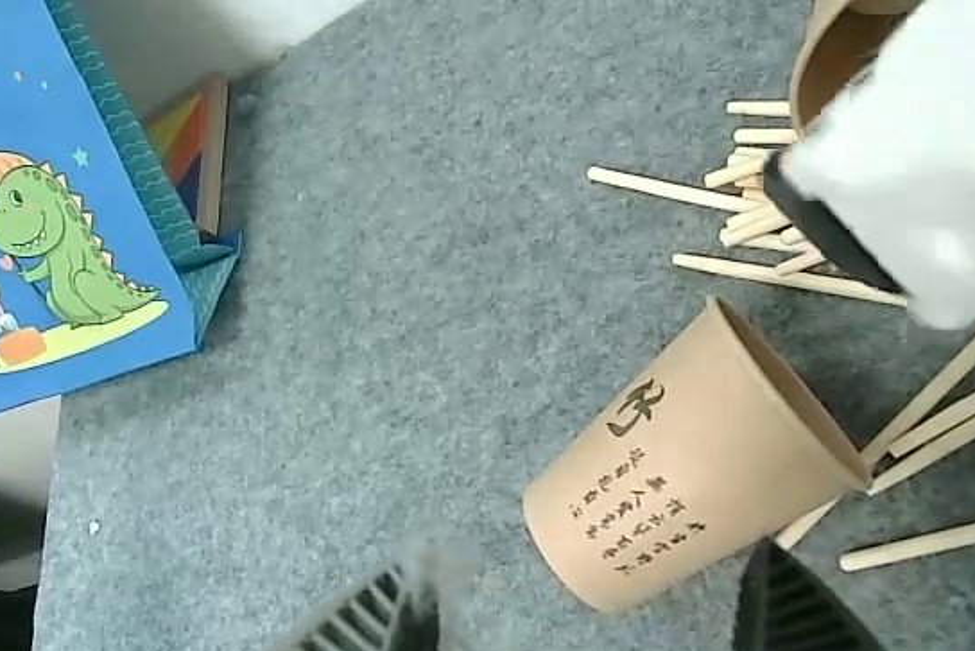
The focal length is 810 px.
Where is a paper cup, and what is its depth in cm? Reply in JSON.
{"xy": [717, 447], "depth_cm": 22.0}
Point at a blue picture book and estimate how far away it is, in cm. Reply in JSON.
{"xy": [77, 277], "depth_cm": 43.4}
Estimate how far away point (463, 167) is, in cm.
39.3
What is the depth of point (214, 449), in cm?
42.8
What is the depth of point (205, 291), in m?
0.441
